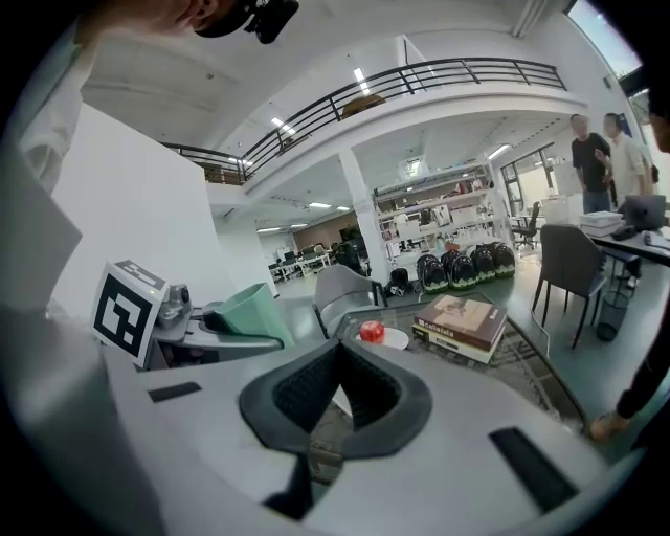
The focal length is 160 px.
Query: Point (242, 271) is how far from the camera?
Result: That's 160.1 in.
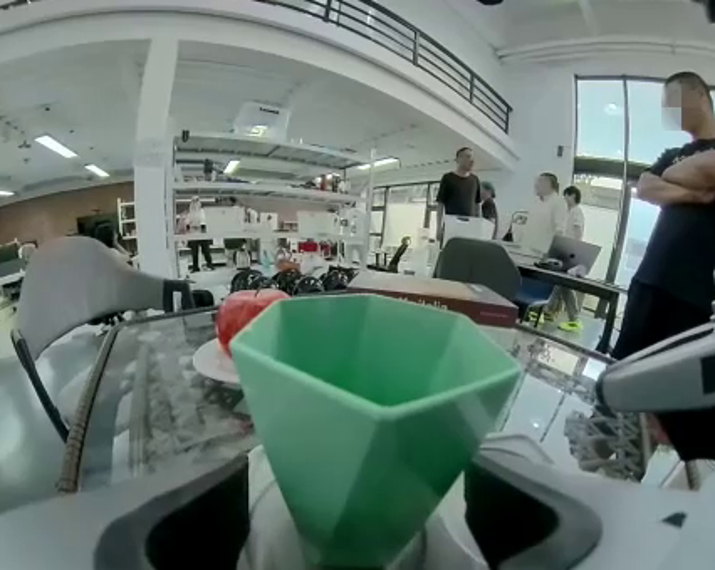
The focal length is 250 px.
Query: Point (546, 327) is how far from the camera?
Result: That's 107.1 in.
